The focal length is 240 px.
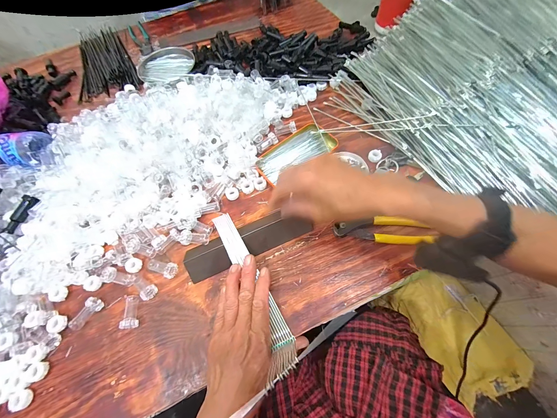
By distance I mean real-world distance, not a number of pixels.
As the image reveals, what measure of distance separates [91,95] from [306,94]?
0.500 metres

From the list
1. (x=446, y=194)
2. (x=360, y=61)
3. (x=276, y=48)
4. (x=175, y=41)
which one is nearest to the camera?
(x=446, y=194)

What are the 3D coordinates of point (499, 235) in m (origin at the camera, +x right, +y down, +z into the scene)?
(0.208, 0.025, 0.229)

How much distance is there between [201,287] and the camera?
361 millimetres

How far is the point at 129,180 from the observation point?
0.409m

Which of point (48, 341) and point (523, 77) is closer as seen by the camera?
point (48, 341)

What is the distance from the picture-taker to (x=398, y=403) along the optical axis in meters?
0.380

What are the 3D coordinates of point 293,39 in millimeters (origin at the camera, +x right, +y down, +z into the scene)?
(35, -383, 552)

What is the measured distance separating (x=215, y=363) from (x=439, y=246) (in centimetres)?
29.3

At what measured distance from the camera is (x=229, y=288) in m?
0.320

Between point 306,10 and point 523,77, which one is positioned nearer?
point 523,77

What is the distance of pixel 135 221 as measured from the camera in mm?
395

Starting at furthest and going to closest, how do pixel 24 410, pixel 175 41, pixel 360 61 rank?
pixel 175 41 > pixel 360 61 > pixel 24 410

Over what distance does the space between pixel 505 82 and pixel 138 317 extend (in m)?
0.671

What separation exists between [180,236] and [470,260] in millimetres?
377

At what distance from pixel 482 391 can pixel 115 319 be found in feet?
3.197

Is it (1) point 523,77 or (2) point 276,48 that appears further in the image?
(2) point 276,48

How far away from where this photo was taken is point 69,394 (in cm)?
31.3

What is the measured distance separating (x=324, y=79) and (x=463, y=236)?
40.8 centimetres

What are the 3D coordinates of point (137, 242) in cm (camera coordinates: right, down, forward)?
(-22.3, 5.4, 38.5)

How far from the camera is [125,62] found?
2.023 feet

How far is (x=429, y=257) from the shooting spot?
0.282 metres

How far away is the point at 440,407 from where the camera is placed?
0.389m
